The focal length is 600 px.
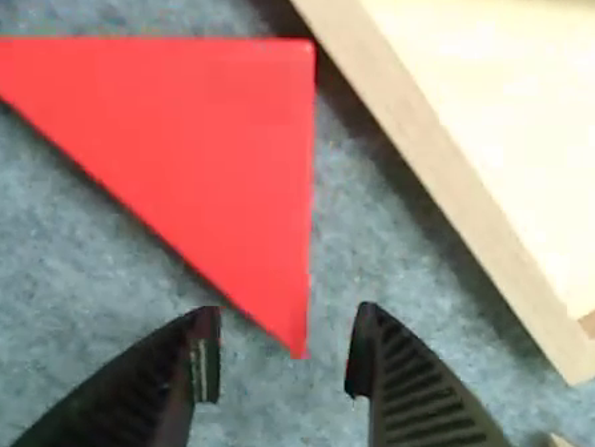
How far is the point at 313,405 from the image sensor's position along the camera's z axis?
0.495ft

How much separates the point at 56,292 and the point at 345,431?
0.260ft

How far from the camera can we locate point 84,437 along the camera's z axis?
0.279ft

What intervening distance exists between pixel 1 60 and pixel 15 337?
67 mm

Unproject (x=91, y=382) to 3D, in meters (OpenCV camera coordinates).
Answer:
(-0.033, 0.026, 0.096)

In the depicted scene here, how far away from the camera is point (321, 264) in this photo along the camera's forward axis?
0.14 meters

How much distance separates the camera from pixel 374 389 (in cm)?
9.9

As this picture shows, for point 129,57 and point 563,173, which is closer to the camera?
point 129,57

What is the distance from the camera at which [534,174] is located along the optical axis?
12.7cm

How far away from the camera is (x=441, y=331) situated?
0.14 m

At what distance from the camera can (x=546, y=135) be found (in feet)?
0.41

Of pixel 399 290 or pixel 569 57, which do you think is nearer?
pixel 569 57

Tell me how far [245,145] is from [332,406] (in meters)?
0.07

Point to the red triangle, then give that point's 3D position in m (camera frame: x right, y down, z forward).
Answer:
(183, 145), at (-0.022, -0.015, 0.114)

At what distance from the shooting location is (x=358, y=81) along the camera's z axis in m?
0.11

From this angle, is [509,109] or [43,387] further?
[43,387]

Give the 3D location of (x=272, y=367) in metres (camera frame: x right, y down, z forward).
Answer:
(-0.006, 0.035, 0.146)

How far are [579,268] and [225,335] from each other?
0.08 meters
